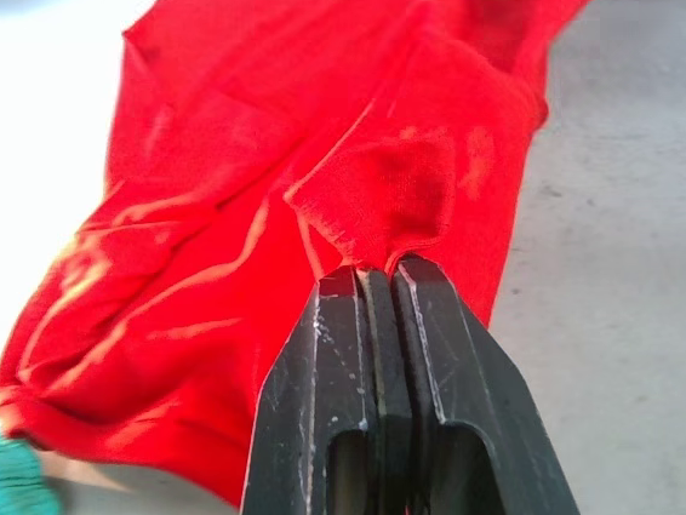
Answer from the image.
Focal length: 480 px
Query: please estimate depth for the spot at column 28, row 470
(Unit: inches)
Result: About 5.1 in.
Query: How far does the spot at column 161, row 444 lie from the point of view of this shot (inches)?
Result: It's roughly 4.9 in from the lens.
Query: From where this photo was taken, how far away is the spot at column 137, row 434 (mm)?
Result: Roughly 128 mm from the viewpoint.
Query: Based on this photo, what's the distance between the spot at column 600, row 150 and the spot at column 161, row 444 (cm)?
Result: I get 19.7 cm.
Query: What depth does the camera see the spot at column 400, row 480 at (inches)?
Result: Maybe 2.5 in.
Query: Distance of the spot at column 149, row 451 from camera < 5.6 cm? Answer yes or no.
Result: No
